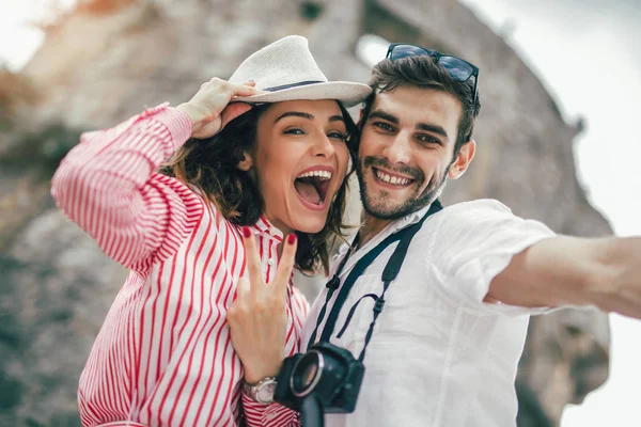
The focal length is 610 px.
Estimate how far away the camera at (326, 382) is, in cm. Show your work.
Edges: (276, 378), (363, 378)
True size ≈ 8.4 cm
Apparent size = 363 − 276 = 87 px
Depth = focal length × true size / apparent size = 610 × 8.4 / 87 = 58.9 cm
